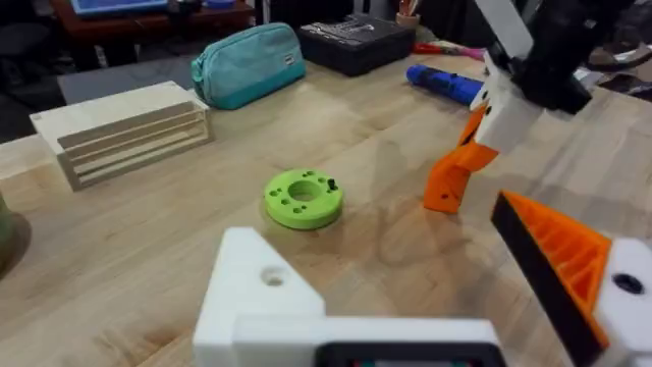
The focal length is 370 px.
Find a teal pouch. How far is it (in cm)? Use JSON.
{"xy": [245, 62], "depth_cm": 60.4}
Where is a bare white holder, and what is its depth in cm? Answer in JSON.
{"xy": [259, 296], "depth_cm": 10.3}
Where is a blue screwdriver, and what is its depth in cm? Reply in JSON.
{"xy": [442, 84], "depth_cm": 67.5}
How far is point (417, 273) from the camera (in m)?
0.363
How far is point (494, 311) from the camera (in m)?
0.335
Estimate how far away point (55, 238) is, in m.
0.371
